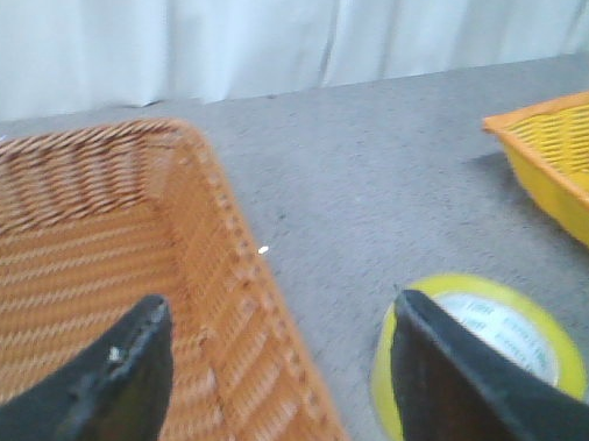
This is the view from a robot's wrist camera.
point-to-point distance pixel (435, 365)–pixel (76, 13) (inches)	19
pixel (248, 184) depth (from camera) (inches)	19
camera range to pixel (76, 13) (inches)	19
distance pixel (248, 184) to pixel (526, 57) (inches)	17
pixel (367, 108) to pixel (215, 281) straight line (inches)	12
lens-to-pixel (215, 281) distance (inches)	14
